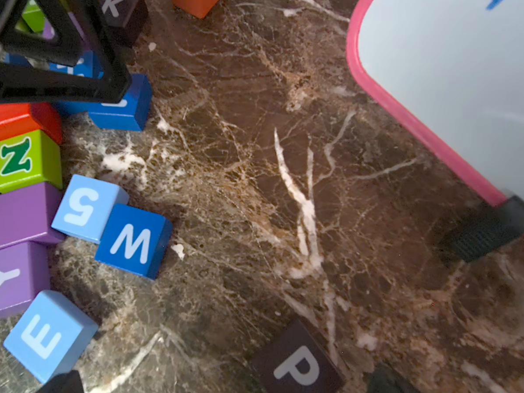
Operator: How wide does the hand have to open to take the blue block @ (49, 337)?
Options: 3.3 centimetres | 1.7 centimetres
Robot: 3.3 centimetres
Operator: Of the whiteboard @ (515, 84) and the blue block @ (49, 337), which lies nearer to the camera?
Options: the blue block | the whiteboard
Robot: the whiteboard
Operator: How much is the distance from the blue block @ (49, 337) to the whiteboard @ (515, 84)?
Options: 21.9 centimetres | 12.2 centimetres | 39.1 centimetres | 6.8 centimetres
Robot: 21.9 centimetres
